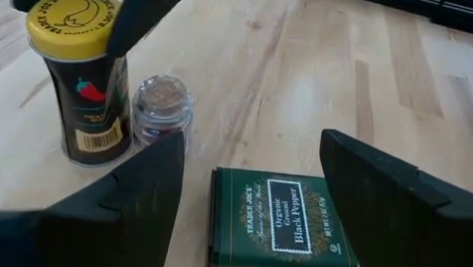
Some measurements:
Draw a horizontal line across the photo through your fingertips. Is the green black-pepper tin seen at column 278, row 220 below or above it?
Below.
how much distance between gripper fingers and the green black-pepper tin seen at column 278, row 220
0.091 m.
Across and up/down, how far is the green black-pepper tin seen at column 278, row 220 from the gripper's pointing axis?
Right: 0.021 m; down: 0.074 m.
